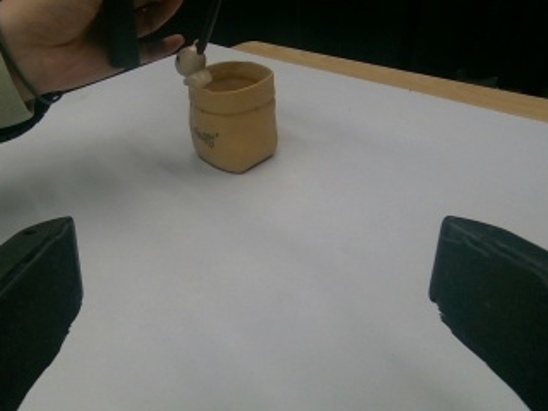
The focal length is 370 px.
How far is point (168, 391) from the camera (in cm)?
19.2
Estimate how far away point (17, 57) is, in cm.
26.4
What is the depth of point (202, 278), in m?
0.249
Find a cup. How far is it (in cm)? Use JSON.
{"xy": [232, 122], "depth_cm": 30.8}
